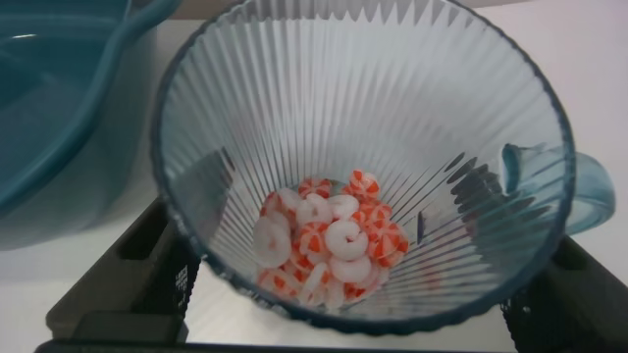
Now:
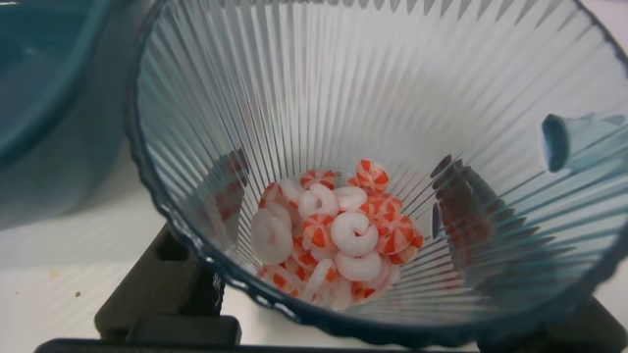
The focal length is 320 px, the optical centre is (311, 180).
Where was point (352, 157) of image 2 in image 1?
[346, 166]
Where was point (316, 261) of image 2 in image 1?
[312, 264]
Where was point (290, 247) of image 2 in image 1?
[289, 252]
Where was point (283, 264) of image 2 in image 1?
[282, 267]
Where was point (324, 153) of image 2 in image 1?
[320, 162]
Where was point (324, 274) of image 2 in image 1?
[319, 276]
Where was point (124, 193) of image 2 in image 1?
[136, 207]
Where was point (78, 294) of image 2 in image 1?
hidden
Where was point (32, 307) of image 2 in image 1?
hidden
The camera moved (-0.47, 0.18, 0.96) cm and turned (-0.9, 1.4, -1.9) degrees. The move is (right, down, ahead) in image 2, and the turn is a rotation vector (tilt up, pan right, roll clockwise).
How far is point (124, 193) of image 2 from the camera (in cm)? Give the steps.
Match in image 1: (136, 207)
Lens distortion: small
Without the rotation = (136, 207) rotated by (0.9, -1.4, 1.9) degrees = (125, 196)
Shift in y = 196 - 193 = 3 px, too small to triangulate
Estimated depth ≈ 15.4 cm
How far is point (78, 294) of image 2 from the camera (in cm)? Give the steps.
Match in image 1: hidden, so can't triangulate
Estimated depth ≈ 13.4 cm
